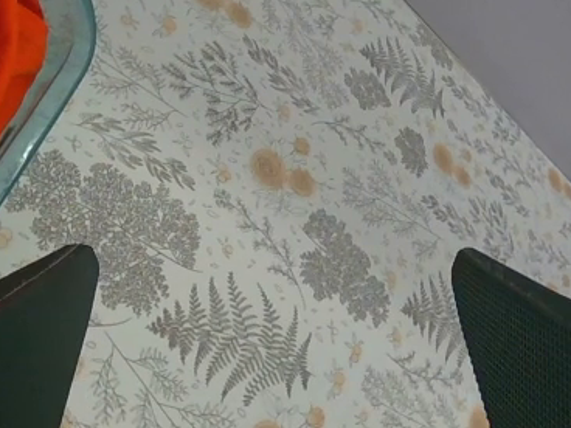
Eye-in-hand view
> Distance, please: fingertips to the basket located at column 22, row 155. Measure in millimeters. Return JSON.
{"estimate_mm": 235}
